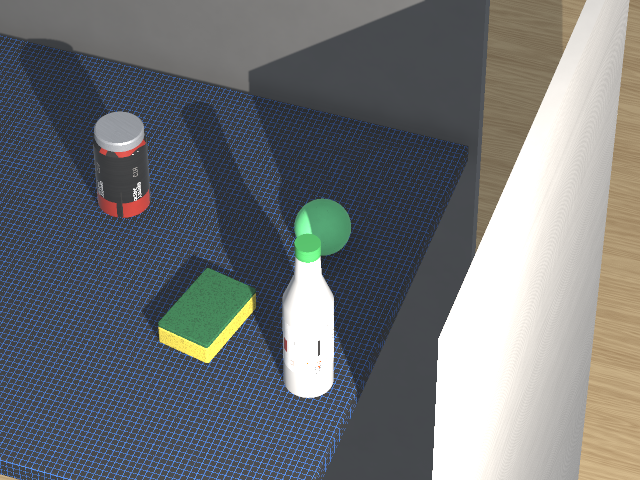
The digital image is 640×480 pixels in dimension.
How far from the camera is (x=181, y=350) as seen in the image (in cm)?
315.0

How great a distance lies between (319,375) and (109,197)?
40.1cm

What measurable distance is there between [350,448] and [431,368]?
25.6 cm

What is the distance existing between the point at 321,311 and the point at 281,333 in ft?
0.590

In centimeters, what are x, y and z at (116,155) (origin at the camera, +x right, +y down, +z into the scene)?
(-25.3, -10.5, 323.5)

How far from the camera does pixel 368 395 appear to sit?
151.25 inches

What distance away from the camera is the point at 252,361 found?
314.3cm

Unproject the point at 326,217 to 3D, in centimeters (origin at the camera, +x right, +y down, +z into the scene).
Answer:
(0.8, -2.8, 322.2)

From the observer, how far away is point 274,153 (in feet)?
11.161

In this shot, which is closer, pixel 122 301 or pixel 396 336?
pixel 122 301

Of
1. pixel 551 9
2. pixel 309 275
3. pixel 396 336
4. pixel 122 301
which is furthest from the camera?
pixel 551 9

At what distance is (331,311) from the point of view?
3021mm

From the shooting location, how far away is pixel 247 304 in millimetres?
3175

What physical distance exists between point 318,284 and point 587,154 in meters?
0.389

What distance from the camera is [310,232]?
3.224 m

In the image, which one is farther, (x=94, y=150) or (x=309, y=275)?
(x=94, y=150)

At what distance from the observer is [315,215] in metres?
3.224
